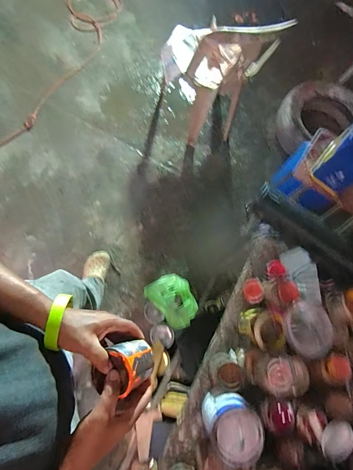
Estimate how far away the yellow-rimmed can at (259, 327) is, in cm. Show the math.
Edges: (238, 329), (283, 329)
Real span ≈ 11.2 cm
Apparent span = 283 − 238 = 45 px
Focal length ≈ 280 px
Distance from the camera = focal length × real span ÷ apparent span = 280 × 11.2 ÷ 45 = 69.7 cm
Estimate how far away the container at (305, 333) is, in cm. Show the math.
Edges: (308, 300), (308, 359)
Real span ≈ 13.9 cm
Apparent span = 359 − 300 = 59 px
Distance from the camera = focal length × real span ÷ apparent span = 280 × 13.9 ÷ 59 = 66.0 cm
